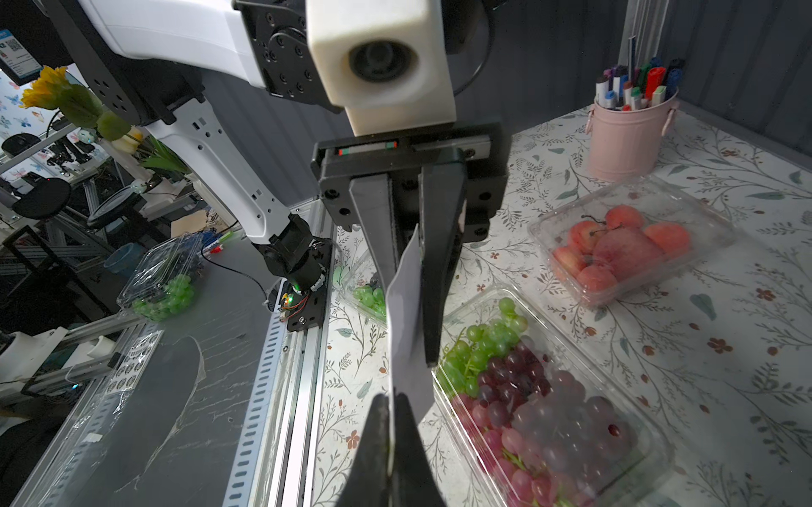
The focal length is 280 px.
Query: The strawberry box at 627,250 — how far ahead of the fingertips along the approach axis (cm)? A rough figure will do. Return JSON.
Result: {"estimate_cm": 23}
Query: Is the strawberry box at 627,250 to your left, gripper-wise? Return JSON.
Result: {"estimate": false}
